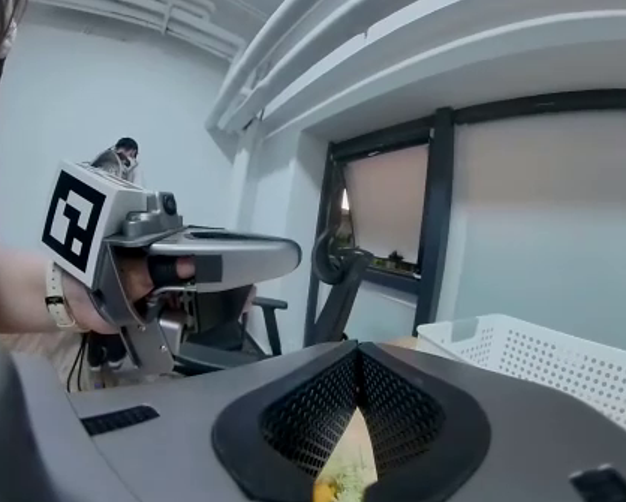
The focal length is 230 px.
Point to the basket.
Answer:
(554, 369)

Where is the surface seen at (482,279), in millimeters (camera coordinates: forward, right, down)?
(825, 738, 142)

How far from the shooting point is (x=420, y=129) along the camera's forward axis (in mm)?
1023

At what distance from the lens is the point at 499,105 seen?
67.4 cm

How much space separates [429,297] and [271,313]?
29.93 inches

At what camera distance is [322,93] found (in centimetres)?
129.3

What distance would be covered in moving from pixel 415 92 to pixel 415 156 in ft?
1.393

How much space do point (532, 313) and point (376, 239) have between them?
41.29 inches

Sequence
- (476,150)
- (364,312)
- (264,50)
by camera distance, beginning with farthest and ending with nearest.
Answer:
(364,312)
(264,50)
(476,150)

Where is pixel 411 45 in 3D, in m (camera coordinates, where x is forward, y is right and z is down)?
(0.730, 0.405, -0.938)

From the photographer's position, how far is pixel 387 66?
2.967ft

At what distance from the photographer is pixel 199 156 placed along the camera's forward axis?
210.1 cm

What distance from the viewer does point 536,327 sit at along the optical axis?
0.961ft

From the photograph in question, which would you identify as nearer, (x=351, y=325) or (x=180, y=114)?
(x=351, y=325)

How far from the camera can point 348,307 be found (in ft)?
1.969

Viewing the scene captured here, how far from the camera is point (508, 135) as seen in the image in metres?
0.704

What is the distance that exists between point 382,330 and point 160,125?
2.537 meters

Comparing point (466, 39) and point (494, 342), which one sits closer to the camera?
point (494, 342)
